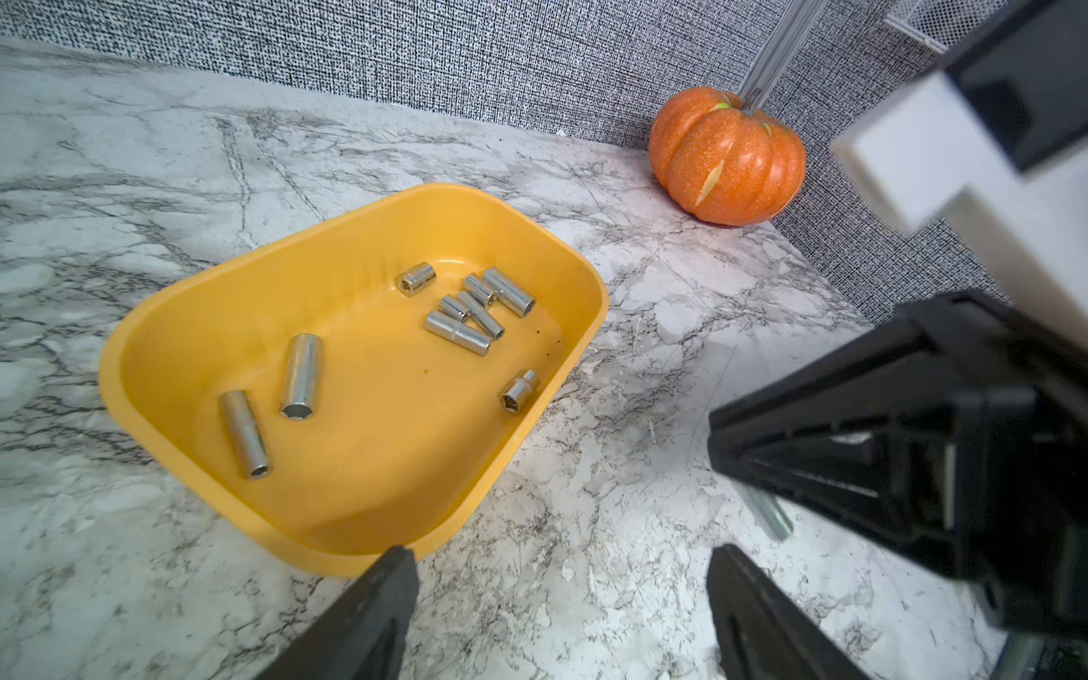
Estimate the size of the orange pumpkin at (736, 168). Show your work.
Real span ~ 20.1 cm
Edges: (655, 118), (789, 201)
Apparent span = sqrt((789 - 655)**2 + (201 - 118)**2) = 158 px
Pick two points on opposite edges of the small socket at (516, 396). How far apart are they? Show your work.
Real span ~ 3.2 cm
Edges: (506, 410), (535, 373)
Apparent span = sqrt((535 - 506)**2 + (410 - 373)**2) = 47 px
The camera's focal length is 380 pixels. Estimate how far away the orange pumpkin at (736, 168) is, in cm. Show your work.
Depth = focal length * real span / apparent span = 380 * 20.1 / 158 = 48.3 cm
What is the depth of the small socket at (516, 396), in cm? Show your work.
Depth = focal length * real span / apparent span = 380 * 3.2 / 47 = 25.9 cm
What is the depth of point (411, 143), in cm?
40.4
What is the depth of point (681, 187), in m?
0.506
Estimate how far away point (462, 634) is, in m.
0.177
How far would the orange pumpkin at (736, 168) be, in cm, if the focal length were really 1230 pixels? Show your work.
Depth = focal length * real span / apparent span = 1230 * 20.1 / 158 = 156.5 cm
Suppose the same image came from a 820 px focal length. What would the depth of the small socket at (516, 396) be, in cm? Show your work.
Depth = focal length * real span / apparent span = 820 * 3.2 / 47 = 55.8 cm
